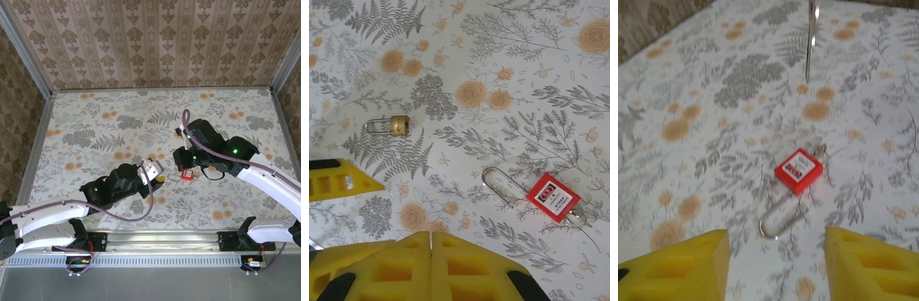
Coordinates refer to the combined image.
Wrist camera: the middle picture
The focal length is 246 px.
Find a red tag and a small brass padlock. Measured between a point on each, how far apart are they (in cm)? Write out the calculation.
Red tag: pixel (553, 198), depth ≈ 27.7 cm
Small brass padlock: pixel (395, 125), depth ≈ 36.5 cm
Offset in the image plane ≈ 21.1 cm
Depth offset = 36.5 - 27.7 = 8.8 cm
Total distance = sqrt(offset in the image plane^2 + depth offset^2) = sqrt(21.1^2 + 8.8^2) = 22.9 cm
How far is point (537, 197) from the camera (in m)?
0.283
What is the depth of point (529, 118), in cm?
32.0
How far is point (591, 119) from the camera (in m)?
0.295
